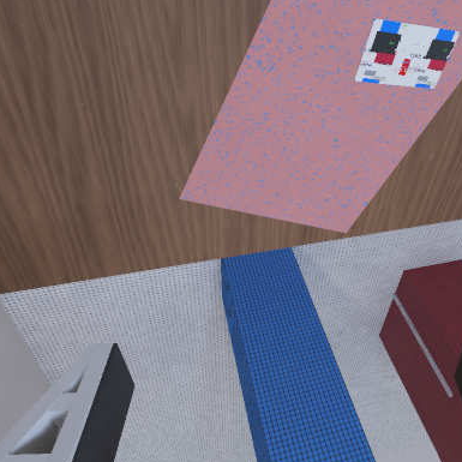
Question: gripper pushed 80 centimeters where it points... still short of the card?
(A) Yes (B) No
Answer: B

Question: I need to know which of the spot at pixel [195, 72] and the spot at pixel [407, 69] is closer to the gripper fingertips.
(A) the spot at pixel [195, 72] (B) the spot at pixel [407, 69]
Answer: A

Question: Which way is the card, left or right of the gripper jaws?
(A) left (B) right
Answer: B

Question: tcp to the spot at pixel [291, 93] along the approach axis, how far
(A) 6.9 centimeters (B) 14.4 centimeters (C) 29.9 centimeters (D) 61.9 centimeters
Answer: C

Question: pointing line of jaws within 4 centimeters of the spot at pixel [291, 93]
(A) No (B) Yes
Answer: A

